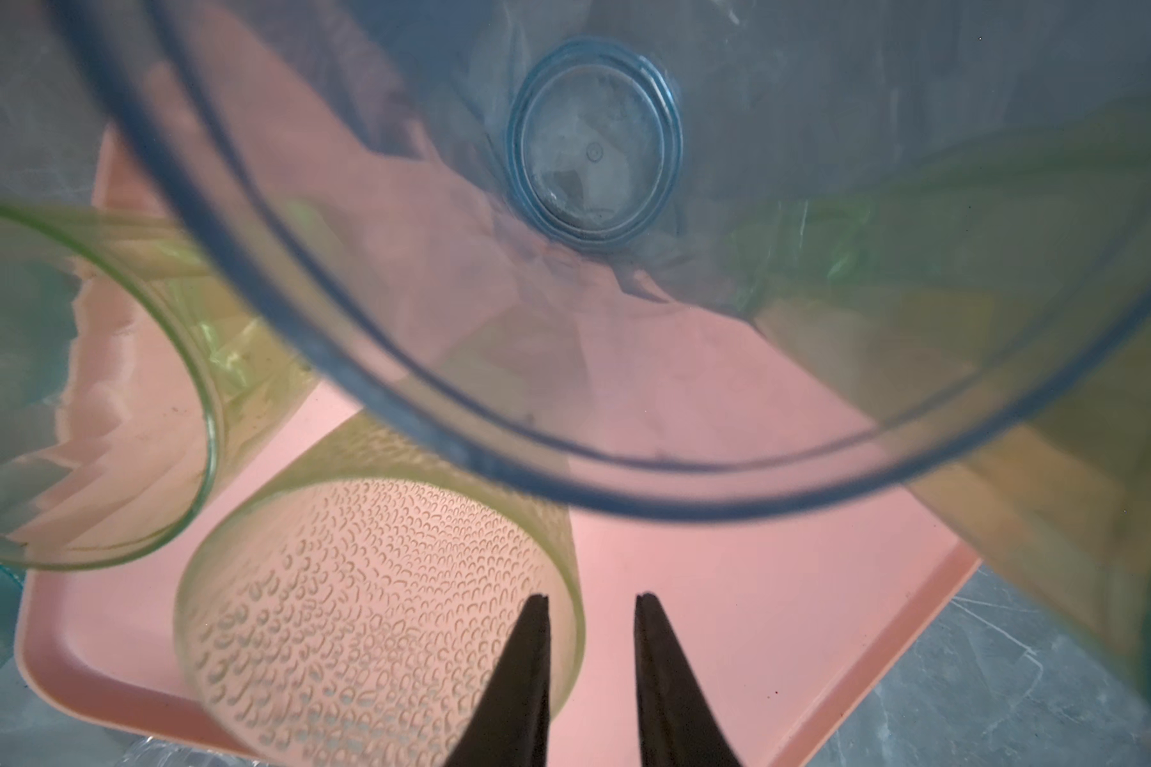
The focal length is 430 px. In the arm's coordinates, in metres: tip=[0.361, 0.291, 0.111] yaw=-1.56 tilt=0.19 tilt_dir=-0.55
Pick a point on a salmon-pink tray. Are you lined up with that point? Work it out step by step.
Salmon-pink tray: pixel (799, 600)
Where the gripper would land: (582, 430)
Offset right in the image ~ 0.114 m
Offset up in the image ~ -0.096 m
Image right, in the arm's axes = (cos(yaw), sin(yaw)) = (cos(-1.56), sin(-1.56)) = (0.011, -1.000)
Image up, in the arm's axes = (-sin(yaw), cos(yaw)) = (1.000, 0.011)
Move = offset right * image right + offset up * image up = 0.114 * (0.011, -1.000) + (-0.096) * (1.000, 0.011) = (-0.095, -0.115) m
Target = tip + move = (0.361, 0.291) + (-0.095, -0.115) = (0.266, 0.176) m
Distance to move = sqrt((-0.095)**2 + (-0.115)**2) = 0.149 m
Lined up (within 0.02 m)? 0.149 >= 0.02, so no
